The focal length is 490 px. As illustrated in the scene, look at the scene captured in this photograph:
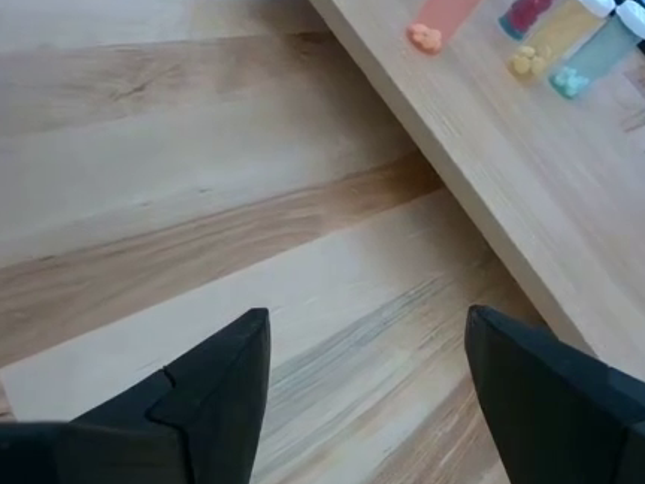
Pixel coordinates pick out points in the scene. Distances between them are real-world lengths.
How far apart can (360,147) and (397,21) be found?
0.076 metres

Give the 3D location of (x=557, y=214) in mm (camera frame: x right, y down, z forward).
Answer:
(126, -15, 259)

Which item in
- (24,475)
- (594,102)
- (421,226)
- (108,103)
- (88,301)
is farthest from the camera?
(594,102)

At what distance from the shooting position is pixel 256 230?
0.226 metres

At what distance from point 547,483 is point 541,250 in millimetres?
181

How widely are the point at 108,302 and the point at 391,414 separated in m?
0.126

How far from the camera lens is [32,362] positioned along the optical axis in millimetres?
162

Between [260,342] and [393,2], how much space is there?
0.863 feet

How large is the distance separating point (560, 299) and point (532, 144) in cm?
10.2

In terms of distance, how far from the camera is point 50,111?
0.682 ft

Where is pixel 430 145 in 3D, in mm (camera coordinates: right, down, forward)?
(55, -49, 245)

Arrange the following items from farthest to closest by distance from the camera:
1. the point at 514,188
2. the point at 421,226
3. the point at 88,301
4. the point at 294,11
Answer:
the point at 294,11 → the point at 421,226 → the point at 514,188 → the point at 88,301

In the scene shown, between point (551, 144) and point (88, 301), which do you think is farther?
point (551, 144)

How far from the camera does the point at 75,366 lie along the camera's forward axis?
0.546ft

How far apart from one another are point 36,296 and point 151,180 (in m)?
0.069

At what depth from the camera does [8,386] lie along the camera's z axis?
0.510 ft

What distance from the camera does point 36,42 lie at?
8.70 inches

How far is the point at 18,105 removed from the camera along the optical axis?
0.203 m

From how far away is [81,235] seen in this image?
0.189m

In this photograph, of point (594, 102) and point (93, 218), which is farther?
point (594, 102)

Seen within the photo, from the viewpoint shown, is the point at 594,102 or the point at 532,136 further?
the point at 594,102

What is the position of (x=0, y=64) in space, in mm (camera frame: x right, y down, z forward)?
(-139, -76, 208)

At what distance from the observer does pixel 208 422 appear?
0.217 feet
